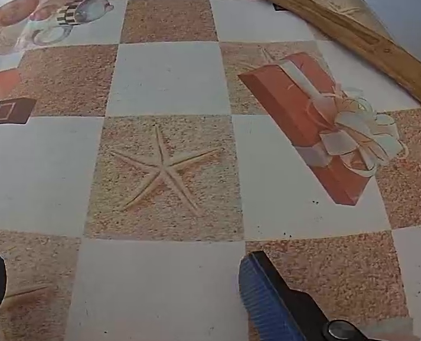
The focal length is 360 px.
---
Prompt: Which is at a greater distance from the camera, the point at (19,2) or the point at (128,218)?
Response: the point at (19,2)

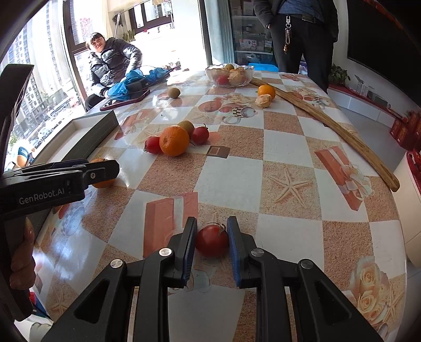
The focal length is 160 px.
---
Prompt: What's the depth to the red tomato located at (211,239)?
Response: around 10.3 cm

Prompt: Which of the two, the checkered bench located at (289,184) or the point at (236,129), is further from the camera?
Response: the point at (236,129)

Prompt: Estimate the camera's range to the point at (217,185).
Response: around 15.7 cm

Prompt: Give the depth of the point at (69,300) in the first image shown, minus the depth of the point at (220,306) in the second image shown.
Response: 2.9 cm

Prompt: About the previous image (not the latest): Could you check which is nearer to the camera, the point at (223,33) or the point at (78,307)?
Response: the point at (78,307)

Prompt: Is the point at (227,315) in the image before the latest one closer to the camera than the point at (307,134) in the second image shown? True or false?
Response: true

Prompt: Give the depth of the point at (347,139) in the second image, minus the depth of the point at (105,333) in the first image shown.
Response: 6.5 cm

